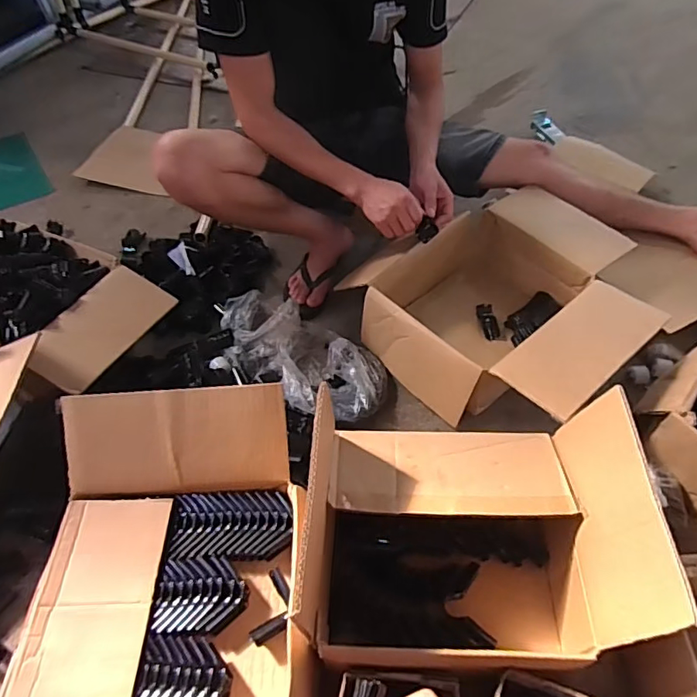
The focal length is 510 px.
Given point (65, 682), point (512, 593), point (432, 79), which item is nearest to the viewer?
point (65, 682)

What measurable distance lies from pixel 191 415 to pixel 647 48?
1993 millimetres

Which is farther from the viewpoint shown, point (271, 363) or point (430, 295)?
point (430, 295)

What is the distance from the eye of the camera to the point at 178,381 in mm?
920

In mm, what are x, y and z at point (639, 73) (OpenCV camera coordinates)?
(942, -889, 1638)

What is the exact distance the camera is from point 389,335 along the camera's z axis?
3.023 feet

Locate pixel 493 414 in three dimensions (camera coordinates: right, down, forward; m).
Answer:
(0.268, 0.122, 0.947)

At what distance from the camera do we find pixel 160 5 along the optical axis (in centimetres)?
223.0

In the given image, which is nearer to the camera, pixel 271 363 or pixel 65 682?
pixel 65 682

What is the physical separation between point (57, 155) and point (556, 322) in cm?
147.3

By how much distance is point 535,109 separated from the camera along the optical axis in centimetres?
150.1

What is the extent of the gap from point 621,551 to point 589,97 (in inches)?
57.79

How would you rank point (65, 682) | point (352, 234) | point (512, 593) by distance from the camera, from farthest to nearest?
1. point (352, 234)
2. point (512, 593)
3. point (65, 682)

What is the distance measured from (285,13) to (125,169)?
764 mm

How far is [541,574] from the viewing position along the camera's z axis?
0.712 metres

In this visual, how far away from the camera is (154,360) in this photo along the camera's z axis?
1.020m

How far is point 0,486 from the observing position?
2.702ft

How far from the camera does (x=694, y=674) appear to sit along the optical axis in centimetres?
53.8

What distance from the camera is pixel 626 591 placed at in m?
0.533

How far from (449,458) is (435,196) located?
0.500 m

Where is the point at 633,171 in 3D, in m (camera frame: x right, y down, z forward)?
(0.674, -0.418, 1.197)

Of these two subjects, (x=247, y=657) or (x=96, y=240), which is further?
(x=96, y=240)

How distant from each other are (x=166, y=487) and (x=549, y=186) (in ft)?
3.018
